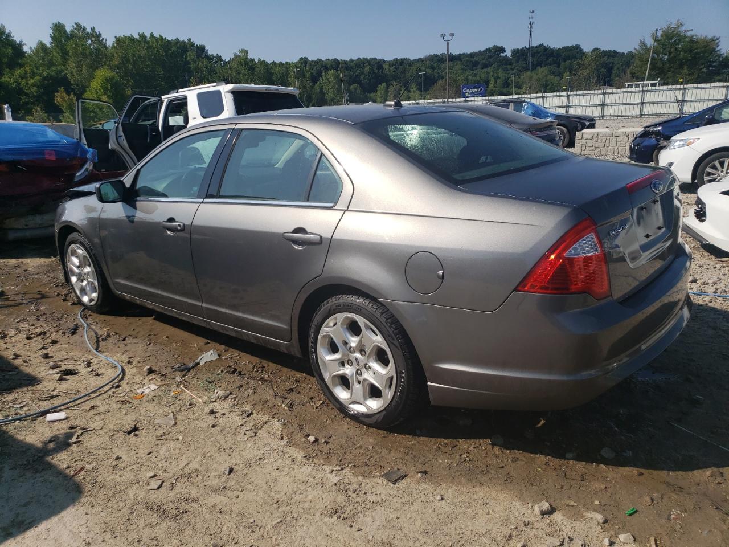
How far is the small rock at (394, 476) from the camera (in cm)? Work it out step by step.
Endpoints: (381, 475), (407, 475)
Physical size ≈ 12.2 cm
Size in the image = 407 − 381 = 26 px
Focal length ≈ 550 px
Distance = focal length × physical size / size in the image = 550 × 12.2 / 26 = 258.1 cm
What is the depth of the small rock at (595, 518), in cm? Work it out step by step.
Endpoints: (585, 512), (606, 522)
Physical size ≈ 9.5 cm
Size in the image = √((606 − 585)² + (522 − 512)²) = 23 px
Distance = focal length × physical size / size in the image = 550 × 9.5 / 23 = 227.2 cm
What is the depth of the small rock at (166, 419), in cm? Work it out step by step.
Endpoints: (155, 423), (174, 415)
Physical size ≈ 12.0 cm
Size in the image = √((174 − 155)² + (423 − 415)²) = 21 px
Distance = focal length × physical size / size in the image = 550 × 12.0 / 21 = 314.3 cm
